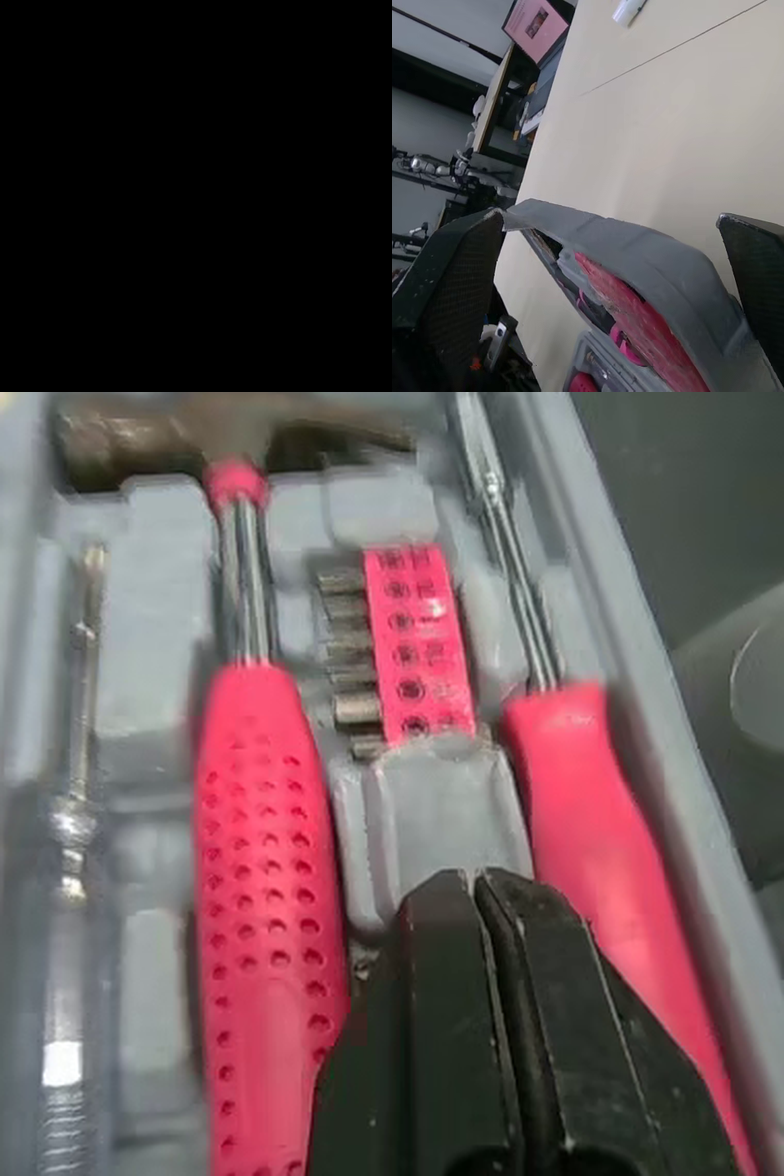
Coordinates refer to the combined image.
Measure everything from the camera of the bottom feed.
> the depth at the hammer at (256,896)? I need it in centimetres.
Looks like 12.0 centimetres.
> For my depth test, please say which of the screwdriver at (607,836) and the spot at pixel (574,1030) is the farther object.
That's the screwdriver at (607,836).
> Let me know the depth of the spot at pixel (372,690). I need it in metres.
Close to 0.148 metres.
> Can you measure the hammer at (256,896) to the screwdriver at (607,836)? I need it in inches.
Estimated: 2.1 inches.
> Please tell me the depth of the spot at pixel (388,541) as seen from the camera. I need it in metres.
That's 0.163 metres.
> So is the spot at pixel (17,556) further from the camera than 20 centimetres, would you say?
No.
